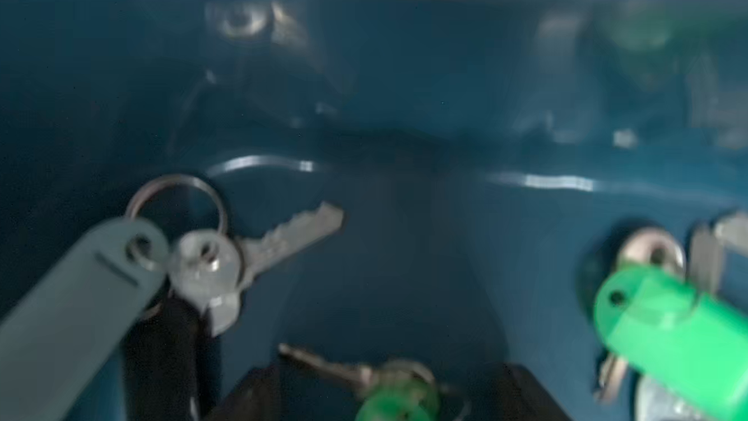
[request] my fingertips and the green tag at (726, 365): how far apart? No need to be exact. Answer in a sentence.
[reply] Right now, the green tag at (726, 365) is 0.08 m from the gripper tips.
